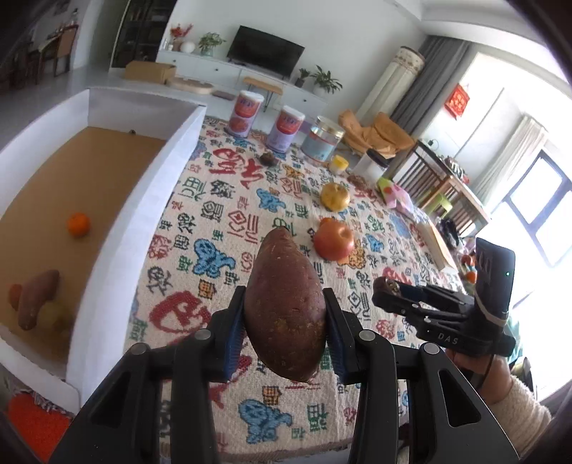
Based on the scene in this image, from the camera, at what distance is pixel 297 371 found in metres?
0.083

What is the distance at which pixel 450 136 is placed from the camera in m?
1.976

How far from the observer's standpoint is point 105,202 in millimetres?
246

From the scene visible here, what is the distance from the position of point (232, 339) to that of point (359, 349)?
0.050 m

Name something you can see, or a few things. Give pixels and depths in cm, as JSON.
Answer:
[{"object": "reddish-brown sweet potato", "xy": [282, 271], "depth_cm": 10.4}, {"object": "patterned tablecloth", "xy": [222, 200], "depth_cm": 36.2}, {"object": "white box", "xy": [143, 215], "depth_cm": 19.0}]

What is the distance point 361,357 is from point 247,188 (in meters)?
0.380

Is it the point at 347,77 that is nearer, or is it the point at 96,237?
the point at 96,237

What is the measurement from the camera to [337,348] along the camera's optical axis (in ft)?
0.257

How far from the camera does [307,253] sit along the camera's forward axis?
1.210 feet

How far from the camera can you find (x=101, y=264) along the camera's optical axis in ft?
0.402

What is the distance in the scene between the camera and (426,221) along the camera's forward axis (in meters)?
0.795

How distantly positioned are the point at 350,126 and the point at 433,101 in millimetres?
1220

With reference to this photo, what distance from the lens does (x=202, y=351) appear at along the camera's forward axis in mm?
68

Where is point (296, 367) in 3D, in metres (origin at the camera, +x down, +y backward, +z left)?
(0.056, -0.082, -0.006)

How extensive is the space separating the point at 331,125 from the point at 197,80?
8.384 ft

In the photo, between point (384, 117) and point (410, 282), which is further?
point (384, 117)

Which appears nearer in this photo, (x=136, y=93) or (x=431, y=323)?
(x=431, y=323)

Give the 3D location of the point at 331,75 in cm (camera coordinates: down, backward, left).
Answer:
(-210.1, -226.2, -63.3)
